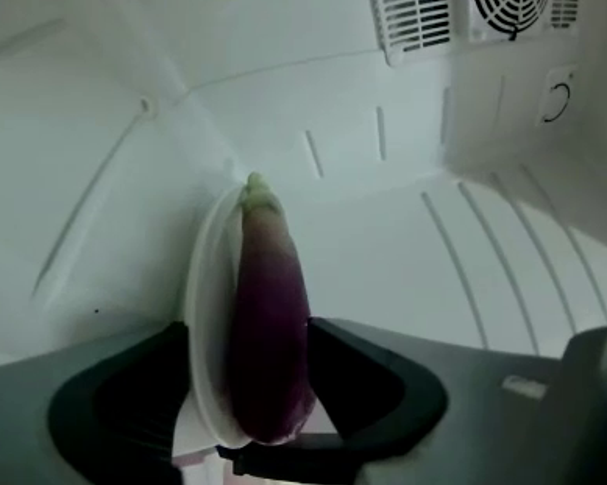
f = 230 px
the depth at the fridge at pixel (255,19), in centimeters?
Its depth is about 11 centimeters.
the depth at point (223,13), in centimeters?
It's about 10 centimeters away.
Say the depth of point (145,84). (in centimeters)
About 11 centimeters from the camera.
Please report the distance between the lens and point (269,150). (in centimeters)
20 centimeters.
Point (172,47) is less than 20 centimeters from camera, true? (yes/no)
Yes
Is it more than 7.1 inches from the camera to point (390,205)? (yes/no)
Yes
